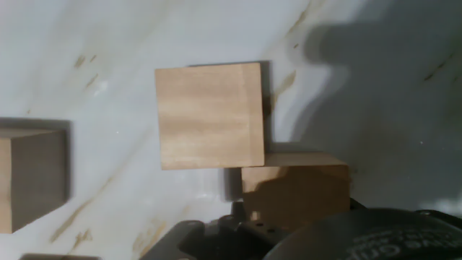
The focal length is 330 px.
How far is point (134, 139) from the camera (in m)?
0.253
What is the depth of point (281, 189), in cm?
17.1
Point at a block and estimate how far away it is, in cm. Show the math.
Location: (209, 94)
Edges: (159, 120), (261, 114)
Apparent size = sqrt((261 - 159)**2 + (120 - 114)**2) = 102 px
True size ~ 6.0 cm
Distance = focal length * true size / apparent size = 330 * 6.0 / 102 = 19.4 cm
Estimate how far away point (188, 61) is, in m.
0.246
